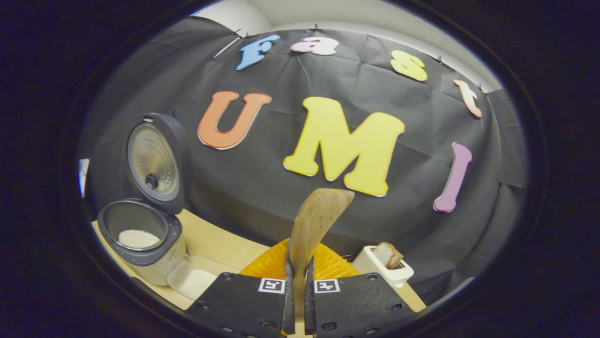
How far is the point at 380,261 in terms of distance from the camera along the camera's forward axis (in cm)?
36.4

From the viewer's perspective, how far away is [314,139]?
0.487 m

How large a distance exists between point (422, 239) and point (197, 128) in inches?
44.62

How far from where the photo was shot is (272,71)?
54.0 centimetres

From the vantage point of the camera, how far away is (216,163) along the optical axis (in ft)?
1.853

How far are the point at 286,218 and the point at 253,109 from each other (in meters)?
0.493

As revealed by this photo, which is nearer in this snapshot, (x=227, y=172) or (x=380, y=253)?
(x=380, y=253)

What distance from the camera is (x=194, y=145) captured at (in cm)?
59.1

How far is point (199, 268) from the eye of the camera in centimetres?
28.6

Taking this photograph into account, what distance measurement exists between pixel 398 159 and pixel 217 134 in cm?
70.2

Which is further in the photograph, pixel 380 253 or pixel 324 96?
pixel 324 96

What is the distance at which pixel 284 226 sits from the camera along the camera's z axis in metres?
0.514

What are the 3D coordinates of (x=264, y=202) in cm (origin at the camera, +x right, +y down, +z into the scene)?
(-11.6, 7.6, 52.3)

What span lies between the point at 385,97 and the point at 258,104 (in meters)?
0.501

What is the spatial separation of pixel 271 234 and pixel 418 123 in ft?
2.367

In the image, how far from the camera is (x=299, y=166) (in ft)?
1.639

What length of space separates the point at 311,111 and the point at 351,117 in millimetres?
139

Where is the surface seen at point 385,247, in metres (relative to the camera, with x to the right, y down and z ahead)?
(0.280, 0.231, 0.396)

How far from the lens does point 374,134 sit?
44.2cm

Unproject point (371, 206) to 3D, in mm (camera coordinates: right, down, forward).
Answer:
(234, 84, 452)
